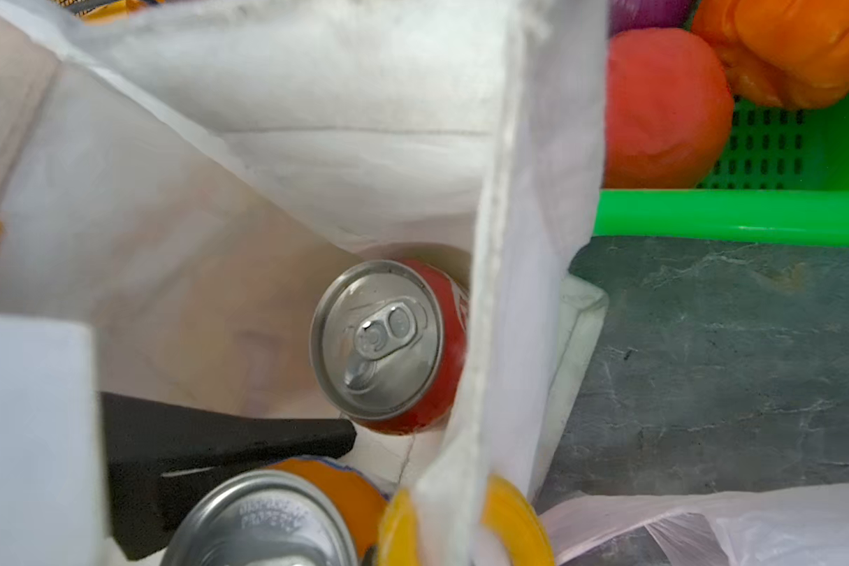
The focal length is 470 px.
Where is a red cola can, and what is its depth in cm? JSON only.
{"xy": [391, 314], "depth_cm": 16.7}
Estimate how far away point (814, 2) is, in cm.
17.4
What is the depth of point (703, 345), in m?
0.23
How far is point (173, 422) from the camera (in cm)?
12.8
